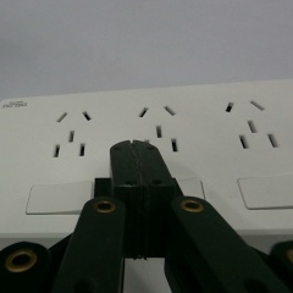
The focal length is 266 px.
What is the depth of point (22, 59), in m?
0.232
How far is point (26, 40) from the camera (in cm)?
25.2
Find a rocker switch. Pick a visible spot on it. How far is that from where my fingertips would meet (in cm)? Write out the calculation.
Where the fingertips would meet: pixel (129, 161), depth ≈ 11.2 cm
Rocker switch: pixel (56, 198), depth ≈ 11.2 cm
Forward = object depth − fingertip depth = 11.2 − 11.2 = 0.0 cm
Right of the fingertips ≈ -3.0 cm
Down from the fingertips ≈ 1.5 cm
Total distance = √(forward² + right² + down²) = √(0.0² + (-3.0)² + 1.5²) = 3.4 cm
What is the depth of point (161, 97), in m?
0.145
